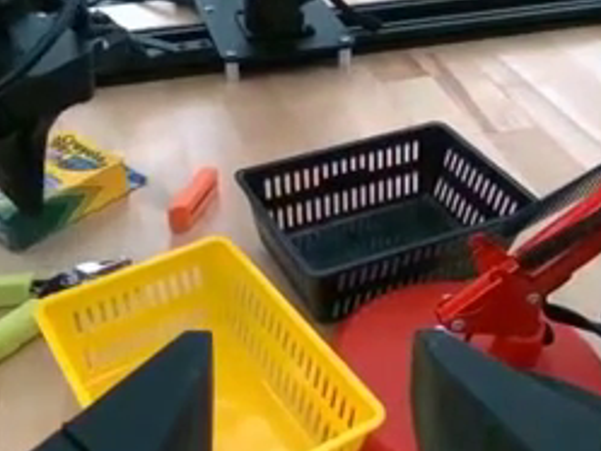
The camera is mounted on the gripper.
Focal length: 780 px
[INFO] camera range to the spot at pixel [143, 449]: 6.9 cm
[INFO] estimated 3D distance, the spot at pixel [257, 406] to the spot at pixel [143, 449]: 35.0 cm
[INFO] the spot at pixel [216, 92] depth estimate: 68.3 cm
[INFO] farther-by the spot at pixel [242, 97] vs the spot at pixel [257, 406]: 27.0 cm
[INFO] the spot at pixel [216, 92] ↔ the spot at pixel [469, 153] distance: 25.7 cm
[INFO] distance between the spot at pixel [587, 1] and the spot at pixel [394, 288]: 50.7 cm
